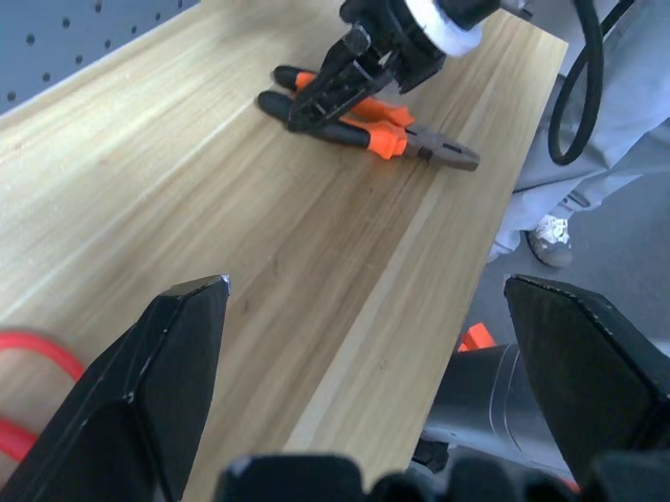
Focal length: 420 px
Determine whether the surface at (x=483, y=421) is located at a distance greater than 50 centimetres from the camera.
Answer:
no
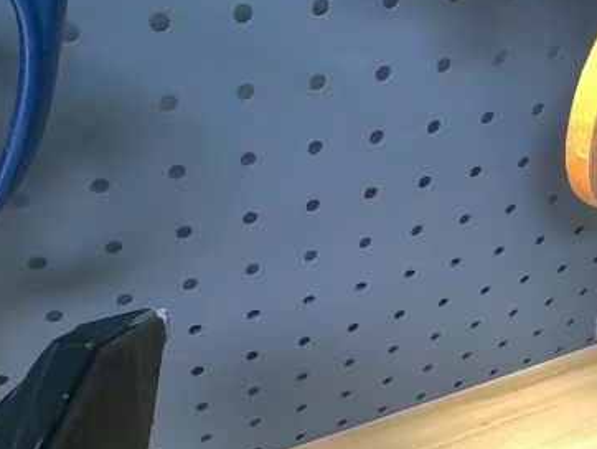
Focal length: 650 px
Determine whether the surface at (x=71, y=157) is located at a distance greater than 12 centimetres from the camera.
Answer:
yes
